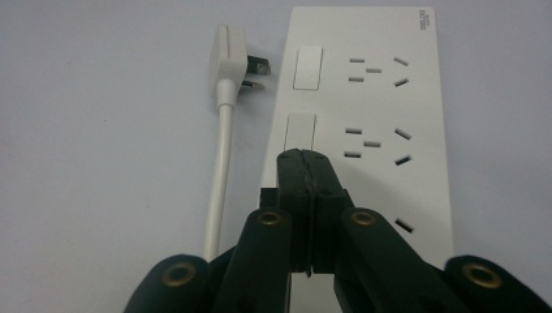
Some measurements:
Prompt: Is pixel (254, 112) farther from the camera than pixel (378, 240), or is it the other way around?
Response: Pixel (254, 112).

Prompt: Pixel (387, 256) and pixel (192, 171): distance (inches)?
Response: Around 5.4 inches.

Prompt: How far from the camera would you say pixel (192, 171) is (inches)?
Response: Around 6.8 inches.

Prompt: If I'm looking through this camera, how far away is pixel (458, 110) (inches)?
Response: Around 6.4 inches.

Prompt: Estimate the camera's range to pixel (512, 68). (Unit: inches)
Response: Around 6.6 inches.

